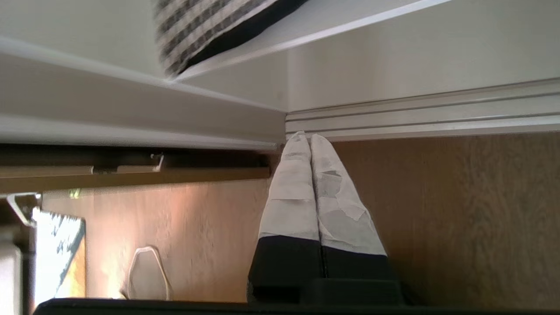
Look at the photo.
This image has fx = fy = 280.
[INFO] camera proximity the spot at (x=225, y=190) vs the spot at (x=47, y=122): The spot at (x=47, y=122)
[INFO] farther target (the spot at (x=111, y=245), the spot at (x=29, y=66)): The spot at (x=111, y=245)
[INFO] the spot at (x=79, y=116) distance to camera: 473 mm
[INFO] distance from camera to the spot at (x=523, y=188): 609 mm
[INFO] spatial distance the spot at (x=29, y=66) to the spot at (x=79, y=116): 94 mm
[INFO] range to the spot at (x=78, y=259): 2660 mm
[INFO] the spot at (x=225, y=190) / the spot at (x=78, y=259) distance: 2319 mm
